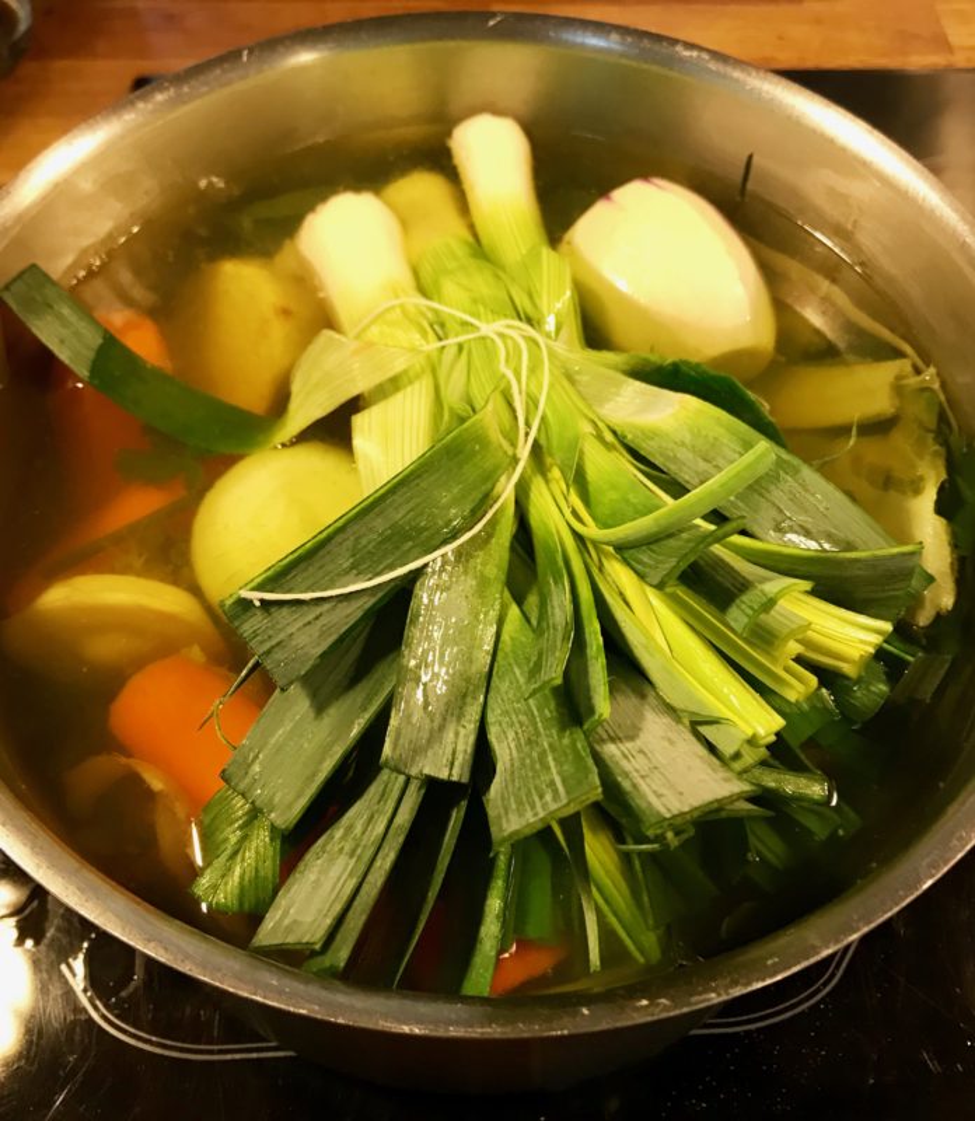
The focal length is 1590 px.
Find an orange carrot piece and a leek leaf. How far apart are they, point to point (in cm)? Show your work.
Orange carrot piece: pixel (178, 722), depth ≈ 40.5 cm
Leek leaf: pixel (720, 446), depth ≈ 38.9 cm
Difference across the image ≈ 15.3 cm
Depth difference = 40.5 − 38.9 = 1.6 cm
Straight-line distance = √(difference across the image² + depth difference²) = √(15.3² + 1.6²) = 15.4 cm
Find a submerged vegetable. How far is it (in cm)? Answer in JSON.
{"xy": [671, 278], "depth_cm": 45.5}
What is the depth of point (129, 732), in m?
0.409
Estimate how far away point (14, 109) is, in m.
0.591
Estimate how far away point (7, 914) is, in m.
0.420
